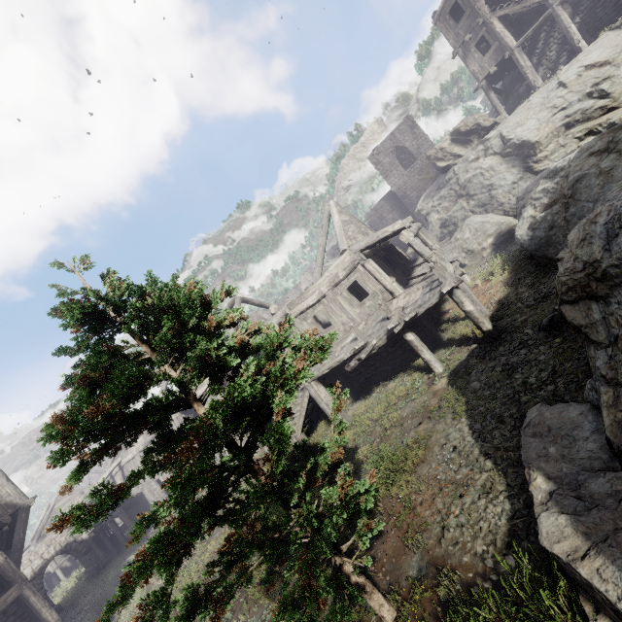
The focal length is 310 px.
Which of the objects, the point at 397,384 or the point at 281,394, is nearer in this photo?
the point at 281,394

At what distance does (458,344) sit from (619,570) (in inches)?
362

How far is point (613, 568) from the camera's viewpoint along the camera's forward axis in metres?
3.18

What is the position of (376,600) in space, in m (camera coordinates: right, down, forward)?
(1.15, 5.05, 5.43)

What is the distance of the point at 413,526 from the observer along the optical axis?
6746 millimetres

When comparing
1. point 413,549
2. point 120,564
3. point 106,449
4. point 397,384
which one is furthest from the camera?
point 120,564

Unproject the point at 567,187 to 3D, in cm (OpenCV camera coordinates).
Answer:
(860, -416, 1045)

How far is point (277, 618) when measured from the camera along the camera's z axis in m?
3.65

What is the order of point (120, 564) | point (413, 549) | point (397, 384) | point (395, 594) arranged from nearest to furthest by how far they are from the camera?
point (395, 594)
point (413, 549)
point (397, 384)
point (120, 564)

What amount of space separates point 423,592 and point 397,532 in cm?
148

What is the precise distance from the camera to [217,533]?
47.5ft

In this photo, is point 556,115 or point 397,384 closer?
point 397,384

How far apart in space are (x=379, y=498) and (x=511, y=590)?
167 inches

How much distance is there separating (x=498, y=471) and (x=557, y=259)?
14.8 ft

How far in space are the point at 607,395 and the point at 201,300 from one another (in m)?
6.63

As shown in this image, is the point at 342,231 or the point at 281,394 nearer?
the point at 281,394

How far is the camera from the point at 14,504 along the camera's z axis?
1555 cm

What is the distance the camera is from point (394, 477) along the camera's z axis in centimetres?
836

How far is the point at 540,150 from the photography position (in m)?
16.1

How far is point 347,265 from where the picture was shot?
1389 cm

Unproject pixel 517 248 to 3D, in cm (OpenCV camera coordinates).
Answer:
(1046, -318, 1576)

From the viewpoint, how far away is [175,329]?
4.64 metres

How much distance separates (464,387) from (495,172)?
50.0 ft
